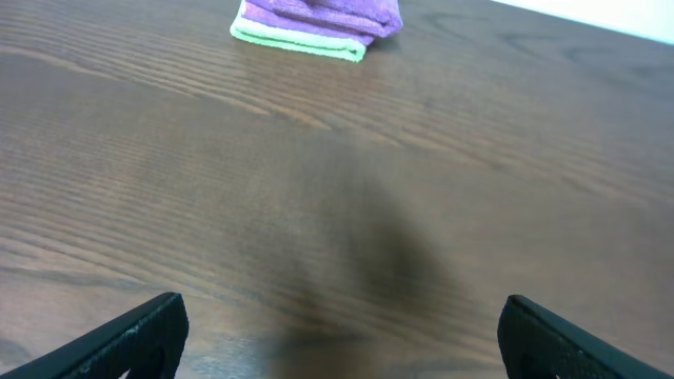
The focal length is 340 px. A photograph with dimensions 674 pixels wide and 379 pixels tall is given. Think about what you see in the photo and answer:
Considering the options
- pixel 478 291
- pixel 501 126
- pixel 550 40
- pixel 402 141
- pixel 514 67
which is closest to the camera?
pixel 478 291

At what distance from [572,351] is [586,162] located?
37.5 cm

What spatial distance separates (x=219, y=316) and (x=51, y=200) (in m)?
0.162

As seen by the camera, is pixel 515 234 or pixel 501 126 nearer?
pixel 515 234

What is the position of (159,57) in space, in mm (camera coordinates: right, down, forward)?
(-190, -140, 358)

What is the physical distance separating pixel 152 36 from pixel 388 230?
0.333 m

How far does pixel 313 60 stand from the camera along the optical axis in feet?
1.287

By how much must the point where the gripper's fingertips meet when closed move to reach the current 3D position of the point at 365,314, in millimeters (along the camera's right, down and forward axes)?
(20, 57, 154)

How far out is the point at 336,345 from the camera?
0.235 meters

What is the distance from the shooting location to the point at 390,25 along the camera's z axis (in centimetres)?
37.0

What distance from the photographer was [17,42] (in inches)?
13.42

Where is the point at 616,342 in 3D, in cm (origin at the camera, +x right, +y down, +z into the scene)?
(21.5, 11.8, 26.2)

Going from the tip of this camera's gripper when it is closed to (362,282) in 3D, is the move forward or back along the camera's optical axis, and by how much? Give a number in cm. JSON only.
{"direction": "forward", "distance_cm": 16.6}

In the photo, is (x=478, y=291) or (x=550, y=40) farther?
(x=550, y=40)

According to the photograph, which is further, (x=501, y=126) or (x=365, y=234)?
(x=501, y=126)

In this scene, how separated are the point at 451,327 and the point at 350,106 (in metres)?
0.230

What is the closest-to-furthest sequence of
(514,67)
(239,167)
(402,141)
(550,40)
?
(239,167) < (402,141) < (514,67) < (550,40)

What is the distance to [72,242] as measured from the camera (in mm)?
246

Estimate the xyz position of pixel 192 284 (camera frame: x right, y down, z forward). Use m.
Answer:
(-0.105, 0.067, 0.243)

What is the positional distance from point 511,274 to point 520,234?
0.139 ft

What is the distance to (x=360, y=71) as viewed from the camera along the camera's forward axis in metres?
0.394

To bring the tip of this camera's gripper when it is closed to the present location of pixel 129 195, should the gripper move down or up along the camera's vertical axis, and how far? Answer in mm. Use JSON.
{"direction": "up", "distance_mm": 30}

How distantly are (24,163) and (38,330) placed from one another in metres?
0.139

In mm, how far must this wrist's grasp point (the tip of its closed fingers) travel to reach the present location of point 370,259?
180

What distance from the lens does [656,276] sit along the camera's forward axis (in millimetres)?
300

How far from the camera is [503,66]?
0.439 m

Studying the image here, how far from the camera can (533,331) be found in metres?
0.079
